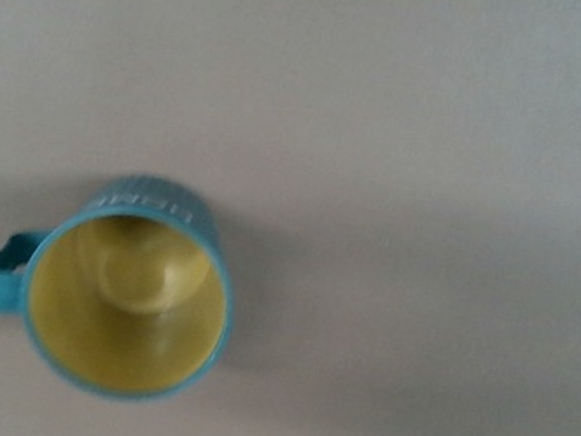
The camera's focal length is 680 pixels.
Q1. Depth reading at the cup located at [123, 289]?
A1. 13.8in.

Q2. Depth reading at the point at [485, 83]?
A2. 13.8in.

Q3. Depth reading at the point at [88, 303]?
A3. 13.0in.

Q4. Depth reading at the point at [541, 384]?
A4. 15.5in.

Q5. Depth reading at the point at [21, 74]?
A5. 12.7in.

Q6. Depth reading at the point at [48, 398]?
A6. 14.2in.

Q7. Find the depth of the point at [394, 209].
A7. 14.2in.

